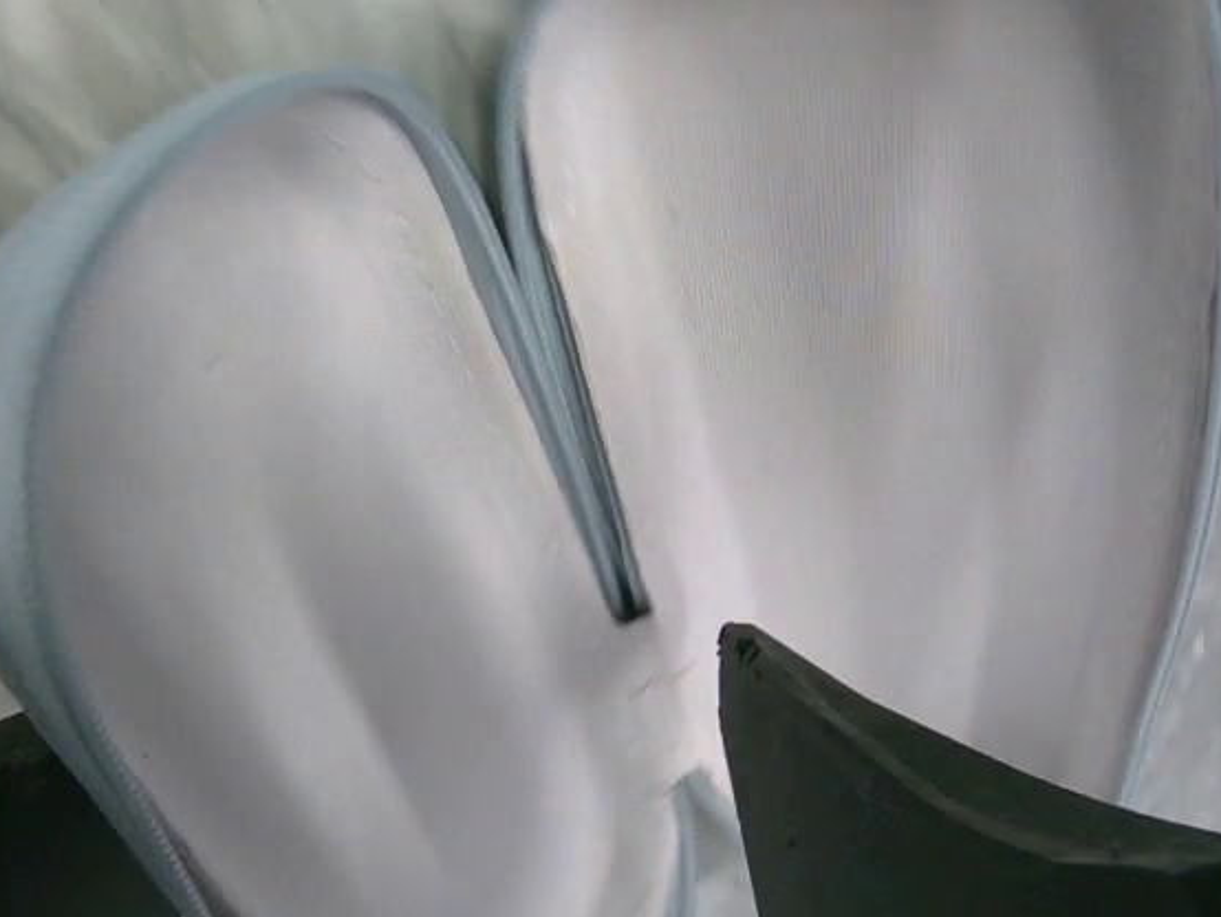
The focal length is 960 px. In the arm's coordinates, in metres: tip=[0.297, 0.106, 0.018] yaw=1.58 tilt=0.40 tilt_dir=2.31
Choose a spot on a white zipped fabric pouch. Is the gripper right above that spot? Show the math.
White zipped fabric pouch: at (391, 508)
Where the gripper would land: (450, 602)
Gap right in the image ≈ -0.008 m
Gap up in the image ≈ 0.020 m
Image right, in the arm's axes = (cos(yaw), sin(yaw)) = (cos(1.58), sin(1.58)) = (-0.009, 1.000)
Image up, in the arm's axes = (-sin(yaw), cos(yaw)) = (-1.000, -0.009)
Move = gap right × image right + gap up × image up = -0.008 × (-0.009, 1.000) + 0.020 × (-1.000, -0.009) = (-0.020, -0.008) m
Goal = tip + move = (0.297, 0.106) + (-0.020, -0.008) = (0.277, 0.098) m
Distance to move = √((-0.020)² + (-0.008)²) = 0.022 m
Lined up (within 0.02 m)? 0.022 ≥ 0.02, so no
